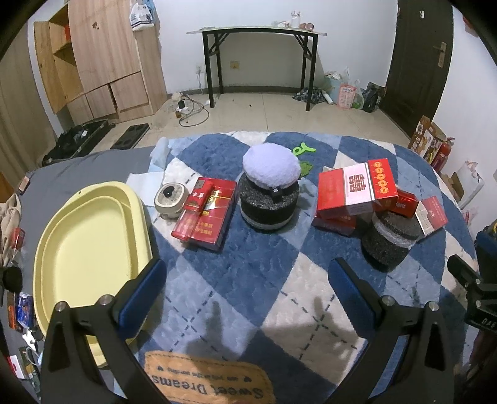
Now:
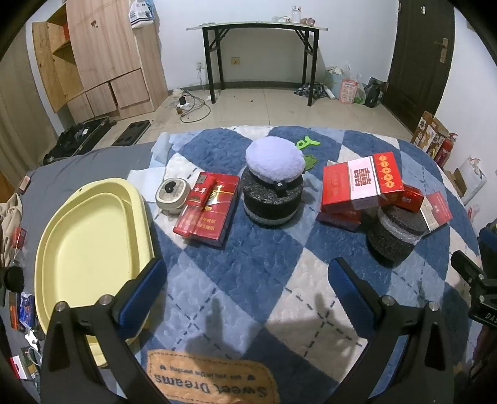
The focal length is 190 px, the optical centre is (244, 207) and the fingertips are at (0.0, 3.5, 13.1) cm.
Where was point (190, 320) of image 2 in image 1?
[188, 323]
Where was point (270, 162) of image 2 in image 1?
[267, 168]
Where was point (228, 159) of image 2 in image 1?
[226, 164]
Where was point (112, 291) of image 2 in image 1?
[111, 291]
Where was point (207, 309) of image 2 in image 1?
[204, 312]
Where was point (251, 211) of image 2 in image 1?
[248, 216]
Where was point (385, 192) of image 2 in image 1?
[380, 198]
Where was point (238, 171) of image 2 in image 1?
[235, 177]
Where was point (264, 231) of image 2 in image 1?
[260, 235]
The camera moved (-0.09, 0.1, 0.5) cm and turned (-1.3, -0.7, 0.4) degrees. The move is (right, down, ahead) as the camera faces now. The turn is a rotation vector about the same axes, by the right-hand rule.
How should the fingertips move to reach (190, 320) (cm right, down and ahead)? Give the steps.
Match in image 1: (188, 323)
Lens distortion: too large to triangulate
Depth by eye ≈ 17.5 cm
Right of the camera ≈ -5.9 cm
Down from the camera ≈ 12.4 cm
Offset = (right, down, depth) − fingertips = (-5.9, 12.4, 17.5) − (0.0, 3.5, 13.1) = (-5.9, 8.9, 4.4) cm
Is that point where the fingertips would close? no
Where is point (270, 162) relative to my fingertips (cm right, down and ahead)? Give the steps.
Match in image 1: (267, 168)
Lens distortion: small
Corrected for the turn = (267, 168) rotated by (1.3, 0.7, -0.4) degrees = (269, 163)
Shift in x = 269 − 270 = -1 px, too small to triangulate
Depth by eye ≈ 18.1 cm
Right of the camera ≈ 2.6 cm
Down from the camera ≈ -4.4 cm
Offset = (right, down, depth) − fingertips = (2.6, -4.4, 18.1) − (0.0, 3.5, 13.1) = (2.6, -7.9, 5.0) cm
Is that point where the fingertips would close? no
